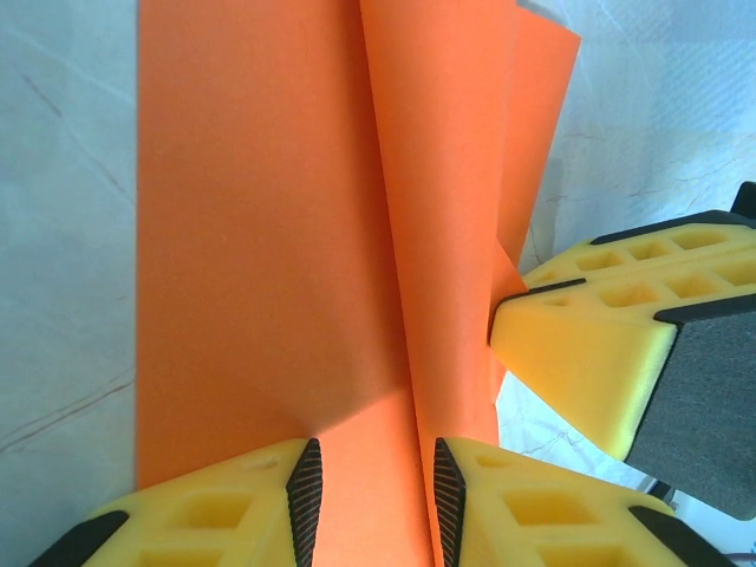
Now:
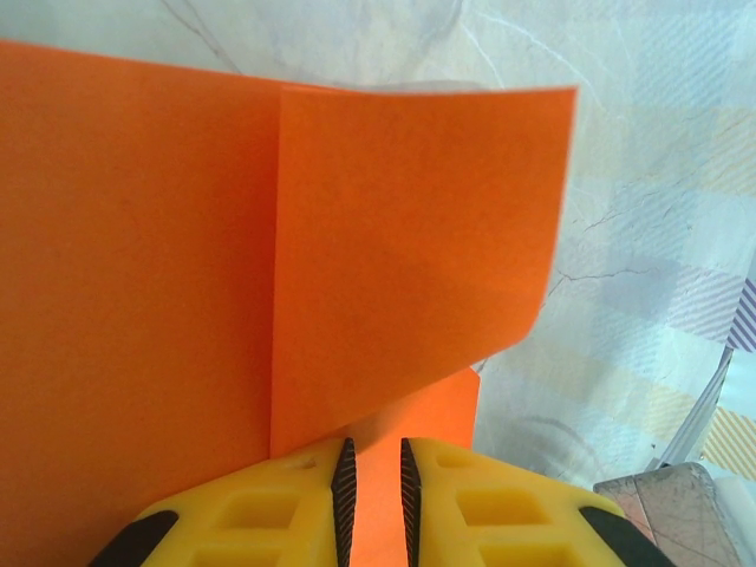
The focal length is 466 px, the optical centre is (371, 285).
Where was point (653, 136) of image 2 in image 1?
[687, 124]
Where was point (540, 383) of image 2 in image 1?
hidden
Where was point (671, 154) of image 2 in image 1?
[700, 146]
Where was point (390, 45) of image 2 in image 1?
out of view
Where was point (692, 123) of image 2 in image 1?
[720, 121]
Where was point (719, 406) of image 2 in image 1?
hidden
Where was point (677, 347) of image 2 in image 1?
hidden
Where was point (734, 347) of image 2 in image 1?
hidden
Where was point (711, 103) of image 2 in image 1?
[738, 105]
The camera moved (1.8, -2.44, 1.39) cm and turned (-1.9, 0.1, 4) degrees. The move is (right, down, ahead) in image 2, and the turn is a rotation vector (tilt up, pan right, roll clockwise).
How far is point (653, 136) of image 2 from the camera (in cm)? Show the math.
Same point in image 1: (687, 124)
Lens distortion: small
Without the rotation = (687, 124) rotated by (1.9, -0.1, -4) degrees = (677, 85)
Parallax in y = 85 - 136 = -51 px
Pixels from centre = 85 - 285 = -200 px
Depth = (focal length × move down - pixels from centre × move ahead) / parallax = (466 × (-2.44) - (-200) × 1.39) / (-51) = (-1137.04 - (-278)) / (-51) = -859.04 / (-51) = 16.8 cm
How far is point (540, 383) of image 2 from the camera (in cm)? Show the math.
Same point in image 1: hidden, so can't triangulate
Depth by eye ≈ 15.6 cm
